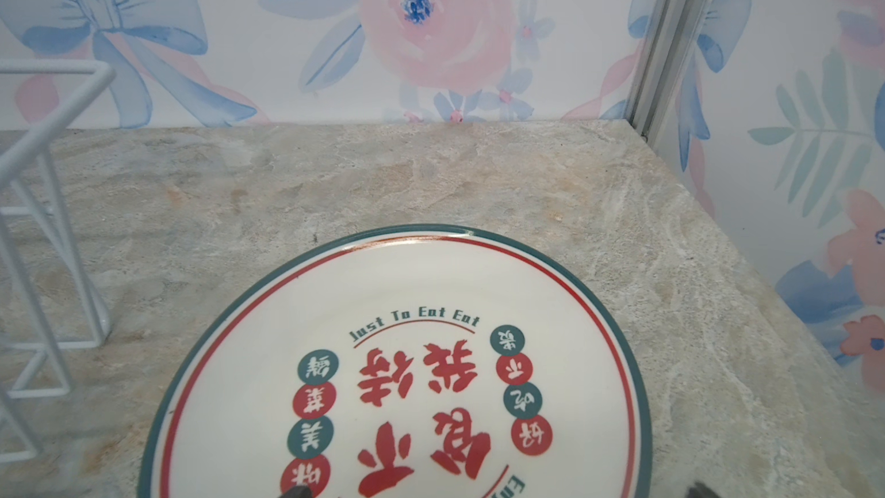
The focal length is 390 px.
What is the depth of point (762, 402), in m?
0.209
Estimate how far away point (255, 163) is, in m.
0.317
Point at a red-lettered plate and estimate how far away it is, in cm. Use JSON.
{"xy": [395, 414], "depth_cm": 17.8}
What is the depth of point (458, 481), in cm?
16.0
